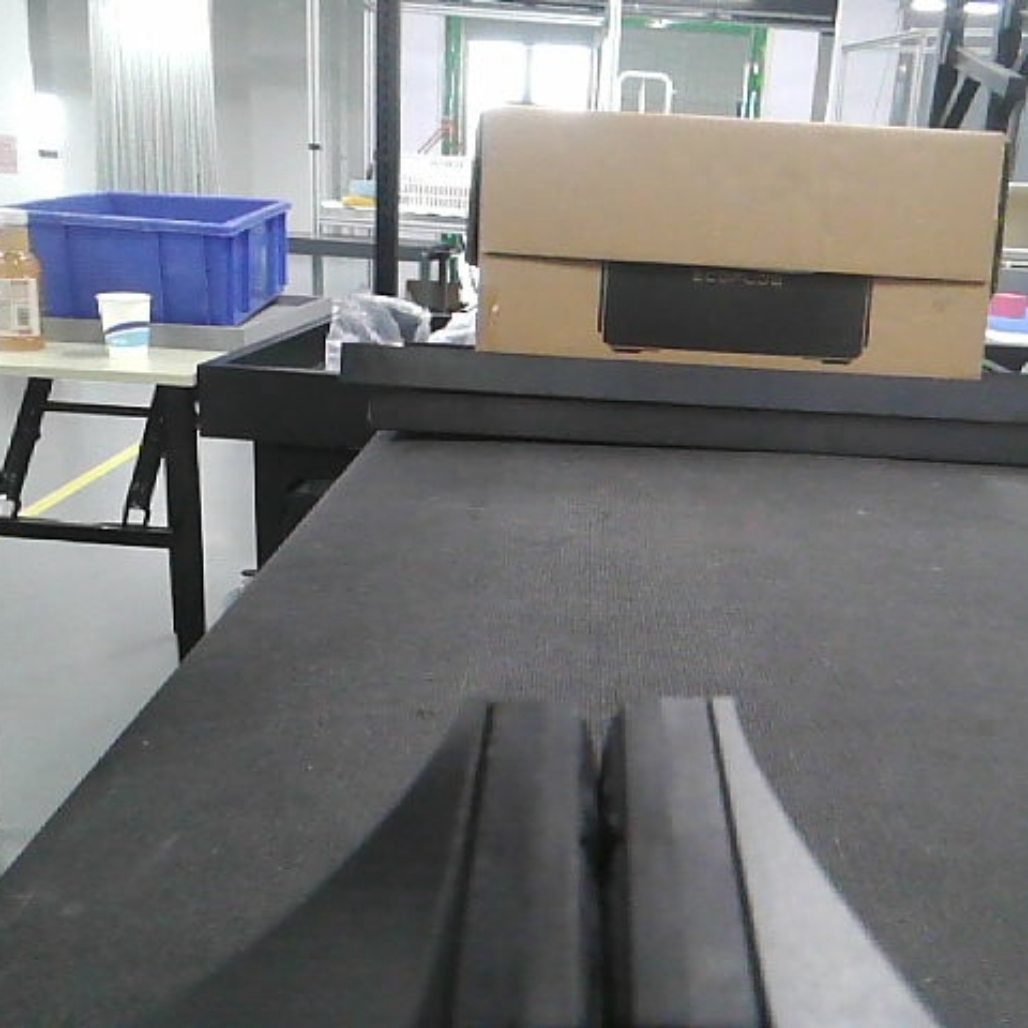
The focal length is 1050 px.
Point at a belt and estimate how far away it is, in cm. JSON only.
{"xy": [883, 602], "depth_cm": 62.1}
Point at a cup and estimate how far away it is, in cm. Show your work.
Location: (125, 320)
Opposite edges: (124, 292), (124, 350)
Apparent size = 350 - 292 = 58 px
Real size: about 7.5 cm
Distance from the camera = focal length * real size / apparent size = 1050 * 7.5 / 58 = 135.8 cm
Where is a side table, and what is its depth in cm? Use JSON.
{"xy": [48, 360], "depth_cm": 138.4}
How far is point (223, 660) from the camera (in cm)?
52.3
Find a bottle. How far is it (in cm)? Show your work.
Location: (16, 281)
Opposite edges: (11, 208), (19, 349)
Apparent size = sqrt((19 - 11)^2 + (349 - 208)^2) = 141 px
Real size: about 20.3 cm
Distance from the camera = focal length * real size / apparent size = 1050 * 20.3 / 141 = 151.2 cm
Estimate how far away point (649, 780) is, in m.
0.094
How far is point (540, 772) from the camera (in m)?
0.096
